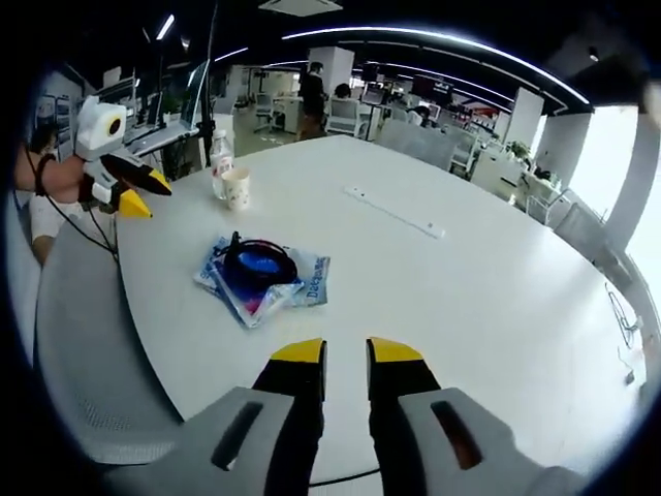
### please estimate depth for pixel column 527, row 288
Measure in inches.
approximately 14.9 inches

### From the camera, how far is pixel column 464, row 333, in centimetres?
approximately 28.7 centimetres

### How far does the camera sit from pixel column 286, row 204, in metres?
approximately 0.510 metres

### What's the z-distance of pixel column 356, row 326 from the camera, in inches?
approximately 11.3 inches

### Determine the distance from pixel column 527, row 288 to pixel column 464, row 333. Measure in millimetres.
approximately 273 millimetres

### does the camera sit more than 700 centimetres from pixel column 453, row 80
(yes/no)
no

